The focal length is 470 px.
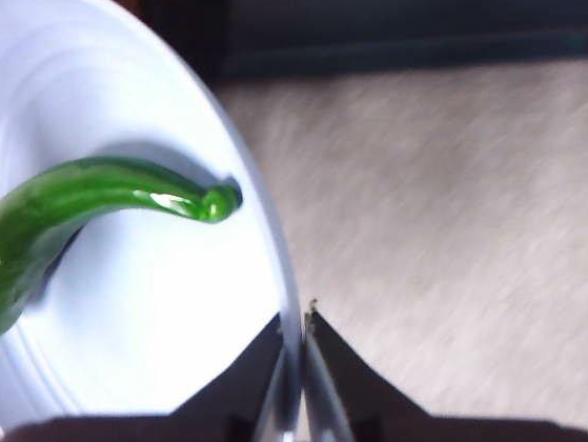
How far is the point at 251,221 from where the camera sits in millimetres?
140

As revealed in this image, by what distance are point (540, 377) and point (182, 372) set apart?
0.515ft

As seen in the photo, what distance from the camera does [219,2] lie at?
0.273 meters

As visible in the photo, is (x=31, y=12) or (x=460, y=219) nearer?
(x=31, y=12)

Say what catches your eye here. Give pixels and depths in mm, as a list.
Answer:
- pale plate (161,329): 176 mm

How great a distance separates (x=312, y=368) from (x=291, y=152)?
0.174 m

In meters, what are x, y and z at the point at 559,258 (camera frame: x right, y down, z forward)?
(0.113, 0.016, 0.203)

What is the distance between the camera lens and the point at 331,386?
0.089 m

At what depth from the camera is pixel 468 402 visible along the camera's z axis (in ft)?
0.753

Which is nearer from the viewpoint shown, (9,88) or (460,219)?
(9,88)

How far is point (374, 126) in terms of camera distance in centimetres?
23.8

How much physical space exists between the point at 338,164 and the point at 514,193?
8.6 cm

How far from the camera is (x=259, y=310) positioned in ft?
0.472

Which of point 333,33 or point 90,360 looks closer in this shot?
point 90,360

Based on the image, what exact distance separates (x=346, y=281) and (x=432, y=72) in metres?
0.113

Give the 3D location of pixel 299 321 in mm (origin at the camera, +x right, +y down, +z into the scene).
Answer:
(1, 24, 114)

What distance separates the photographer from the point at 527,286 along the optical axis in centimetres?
21.0

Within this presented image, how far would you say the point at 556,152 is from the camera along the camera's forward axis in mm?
199
